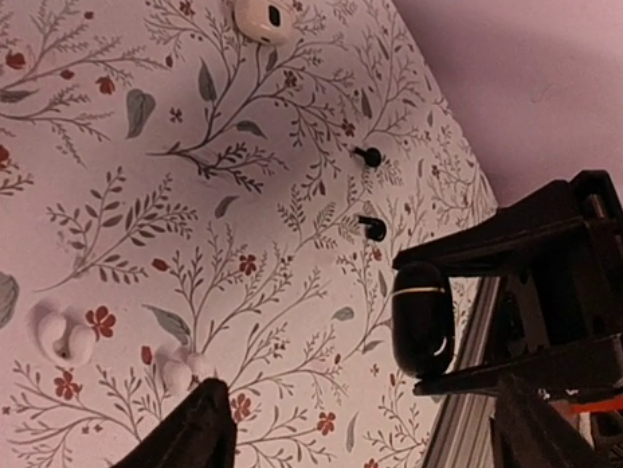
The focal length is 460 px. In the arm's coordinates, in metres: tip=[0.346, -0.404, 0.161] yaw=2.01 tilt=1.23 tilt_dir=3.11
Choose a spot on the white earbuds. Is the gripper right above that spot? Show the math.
White earbuds: pixel (65, 332)
Where the gripper would land: (101, 387)
Offset right in the image ~ -0.023 m
Offset up in the image ~ 0.021 m
Image right, in the arm's axes = (cos(yaw), sin(yaw)) = (cos(2.01), sin(2.01)) = (-0.425, 0.905)
Image up, in the arm's axes = (-sin(yaw), cos(yaw)) = (-0.905, -0.425)
Move = offset right * image right + offset up * image up = -0.023 * (-0.425, 0.905) + 0.021 * (-0.905, -0.425) = (-0.009, -0.030) m
Goal = tip + move = (0.346, -0.404) + (-0.009, -0.030) = (0.337, -0.434) m
Distance to move = sqrt((-0.009)**2 + (-0.030)**2) = 0.031 m
Lined up (within 0.02 m)? 0.031 >= 0.02, so no
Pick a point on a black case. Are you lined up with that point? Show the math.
Black case: pixel (423, 318)
Where the gripper would land: (101, 387)
Offset right in the image ~ 0.052 m
Offset up in the image ~ 0.032 m
Image right, in the arm's axes = (cos(yaw), sin(yaw)) = (cos(2.01), sin(2.01)) = (-0.425, 0.905)
Image up, in the arm's axes = (-sin(yaw), cos(yaw)) = (-0.905, -0.425)
Move = offset right * image right + offset up * image up = 0.052 * (-0.425, 0.905) + 0.032 * (-0.905, -0.425) = (-0.051, 0.033) m
Goal = tip + move = (0.346, -0.404) + (-0.051, 0.033) = (0.295, -0.371) m
Distance to move = sqrt((-0.051)**2 + 0.033**2) = 0.061 m
Lined up (within 0.02 m)? 0.061 >= 0.02, so no
